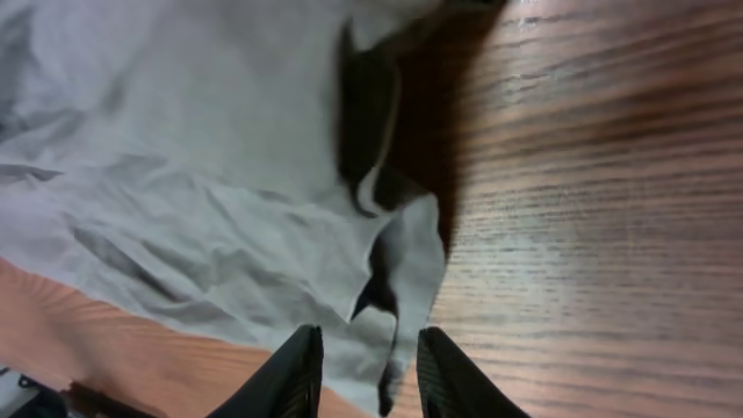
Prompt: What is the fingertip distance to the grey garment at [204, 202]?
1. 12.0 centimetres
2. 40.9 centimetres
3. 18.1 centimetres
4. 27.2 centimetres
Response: 1. 12.0 centimetres

